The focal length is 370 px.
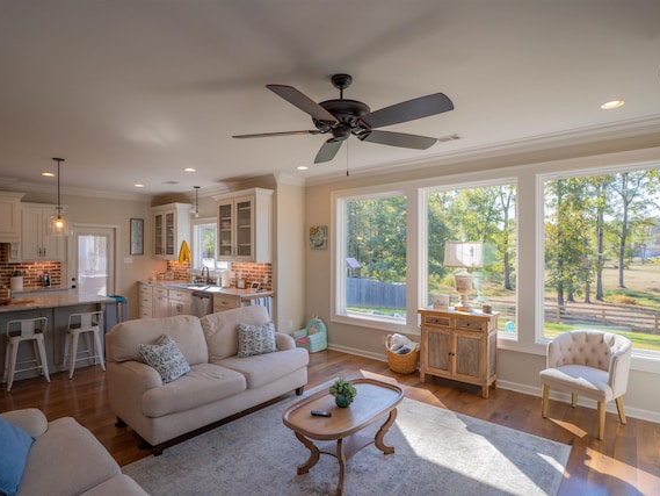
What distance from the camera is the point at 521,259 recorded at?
4069 millimetres

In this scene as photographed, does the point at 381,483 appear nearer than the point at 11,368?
Yes

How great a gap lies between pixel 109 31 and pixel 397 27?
147cm

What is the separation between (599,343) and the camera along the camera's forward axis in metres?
3.50

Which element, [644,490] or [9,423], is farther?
[644,490]

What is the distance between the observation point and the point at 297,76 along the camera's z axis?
7.95ft

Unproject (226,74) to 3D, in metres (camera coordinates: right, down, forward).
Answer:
(-0.66, -1.11, 2.40)

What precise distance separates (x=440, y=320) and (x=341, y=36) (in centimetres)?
322

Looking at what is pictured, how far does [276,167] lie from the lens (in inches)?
204

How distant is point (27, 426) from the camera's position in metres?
2.17

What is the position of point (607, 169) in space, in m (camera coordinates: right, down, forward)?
(2.68, -0.76, 3.62)

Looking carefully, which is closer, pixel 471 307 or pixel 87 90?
pixel 87 90

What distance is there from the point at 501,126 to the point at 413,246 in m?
1.89

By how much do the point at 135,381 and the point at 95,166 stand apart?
11.3 ft

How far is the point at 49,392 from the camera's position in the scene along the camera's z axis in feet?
13.3

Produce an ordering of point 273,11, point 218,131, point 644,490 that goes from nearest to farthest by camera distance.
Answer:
point 273,11 → point 644,490 → point 218,131

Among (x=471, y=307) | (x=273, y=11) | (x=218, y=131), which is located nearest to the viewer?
(x=273, y=11)

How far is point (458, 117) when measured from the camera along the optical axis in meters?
3.23

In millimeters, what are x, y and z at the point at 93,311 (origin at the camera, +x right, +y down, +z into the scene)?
(-3183, 857, 5012)

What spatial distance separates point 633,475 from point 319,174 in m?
4.69

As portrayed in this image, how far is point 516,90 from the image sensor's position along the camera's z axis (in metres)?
2.68

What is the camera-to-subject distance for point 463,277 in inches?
167

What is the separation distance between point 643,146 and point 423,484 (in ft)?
11.4
